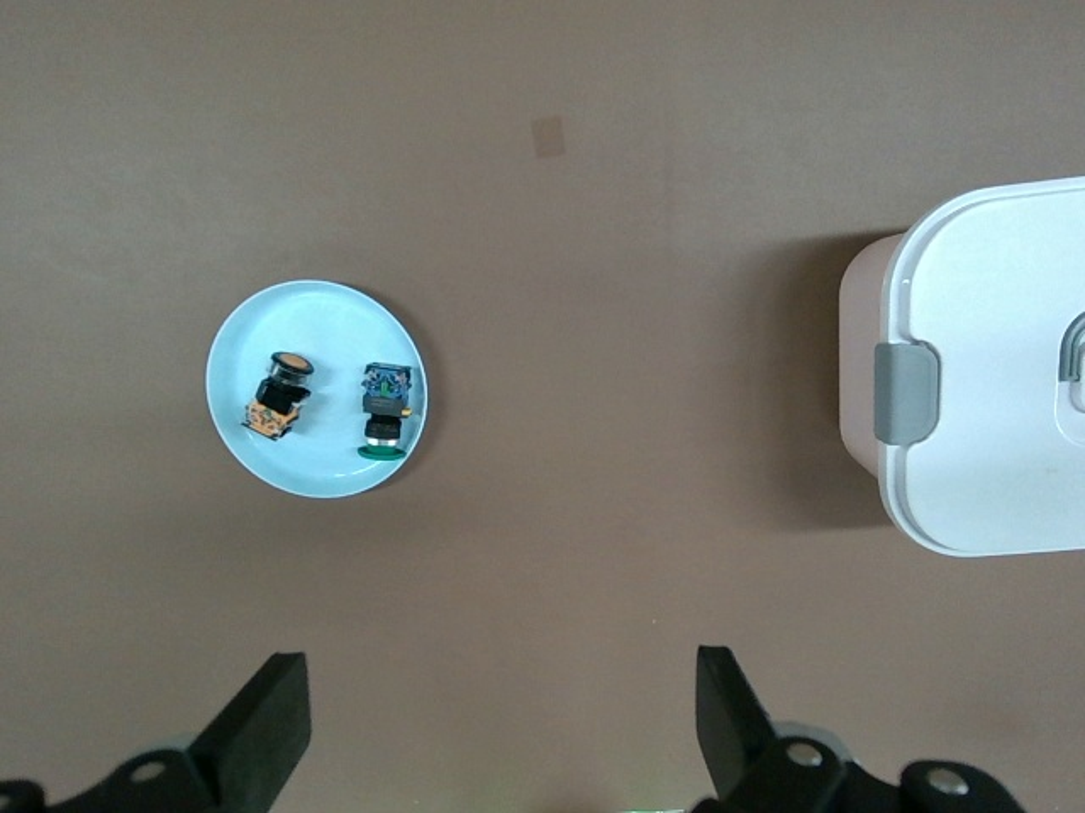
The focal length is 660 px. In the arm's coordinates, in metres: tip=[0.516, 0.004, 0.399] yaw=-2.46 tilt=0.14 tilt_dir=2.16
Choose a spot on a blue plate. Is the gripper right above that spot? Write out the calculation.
Blue plate: at (326, 322)
Where the gripper would land: (541, 380)
Gap right in the picture ≈ -0.180 m
Gap up in the picture ≈ 0.052 m
Picture right, in the arm's axes = (cos(yaw), sin(yaw)) = (cos(-2.46), sin(-2.46)) = (-0.777, -0.630)
Picture up, in the arm's axes = (-sin(yaw), cos(yaw)) = (0.630, -0.777)
Move = gap right × picture right + gap up × picture up = -0.180 × (-0.777, -0.630) + 0.052 × (0.630, -0.777) = (0.173, 0.073) m
Goal = tip + move = (0.516, 0.004) + (0.173, 0.073) = (0.689, 0.077) m
Length of the move = √(0.173² + 0.073²) = 0.188 m
Lined up (within 0.02 m)? 0.188 ≥ 0.02, so no
